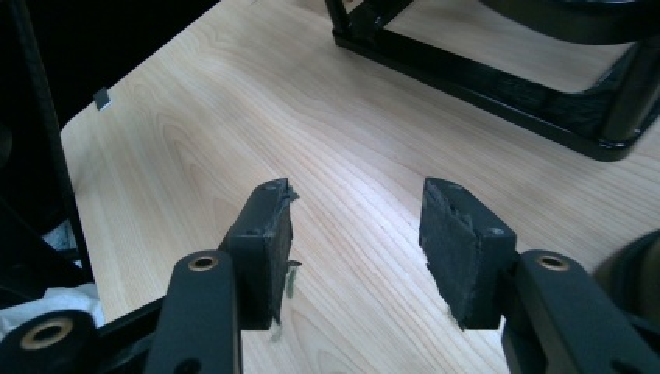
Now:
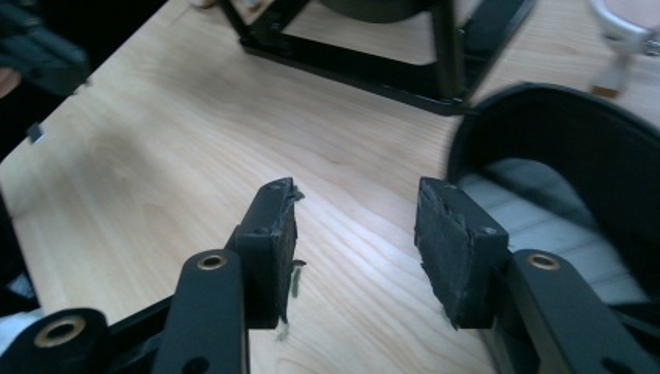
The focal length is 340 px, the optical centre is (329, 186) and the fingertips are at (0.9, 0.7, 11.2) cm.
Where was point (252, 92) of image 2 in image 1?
[346, 92]
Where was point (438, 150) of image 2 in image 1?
[586, 201]
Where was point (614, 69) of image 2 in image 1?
out of view
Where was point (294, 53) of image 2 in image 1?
[401, 55]
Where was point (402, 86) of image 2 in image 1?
[544, 116]
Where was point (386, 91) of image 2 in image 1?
[522, 118]
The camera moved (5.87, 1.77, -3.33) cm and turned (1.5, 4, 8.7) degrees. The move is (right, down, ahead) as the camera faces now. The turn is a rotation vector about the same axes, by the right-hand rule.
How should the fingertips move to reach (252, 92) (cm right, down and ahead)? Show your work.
Match in image 1: (346, 92)
Lens distortion: small
Corrected for the turn = (346, 92) rotated by (-1.5, -4, -8.7) degrees = (309, 102)
Shift in x = 309 - 252 = 57 px
Pixels from centre = 309 - 329 = -20 px
Depth = (focal length * move right - pixels from centre * move ahead) / shift = (340 * 5.87 - (-20) * (-3.33)) / 57 = (1995.8 - 66.6) / 57 = 1929.2 / 57 = 33.8 cm
Right of the camera = (x - centre x) * depth / focal length = (252 - 329) * 33.8 / 340 = -7.7 cm
Down from the camera = (y - centre y) * depth / focal length = (92 - 186) * 33.8 / 340 = -9.3 cm
From the fingertips = (right, down, depth) - fingertips = (-7.7, -9.3, 33.8) - (0.9, 0.7, 11.2) = (-8.6, -10.0, 22.6) cm
Is that point where the fingertips would close? no
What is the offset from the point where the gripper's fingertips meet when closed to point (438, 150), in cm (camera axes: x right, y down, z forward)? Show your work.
Match in image 1: (586, 201)
Lens distortion: small
Corrected for the turn = (586, 201) rotated by (-1.5, -4, -8.7) degrees = (551, 174)
Shift in x = 551 - 438 = 113 px
Pixels from centre = 551 - 329 = 222 px
Depth = (focal length * move right - pixels from centre * move ahead) / shift = (340 * 5.87 - 222 * (-3.33)) / 113 = (1995.8 - (-739.26)) / 113 = 2735.06 / 113 = 24.2 cm
Right of the camera = (x - centre x) * depth / focal length = (438 - 329) * 24.2 / 340 = 7.8 cm
Down from the camera = (y - centre y) * depth / focal length = (150 - 186) * 24.2 / 340 = -2.6 cm
From the fingertips = (right, down, depth) - fingertips = (7.8, -2.6, 24.2) - (0.9, 0.7, 11.2) = (6.9, -3.3, 13.0) cm
Is that point where the fingertips would close? no
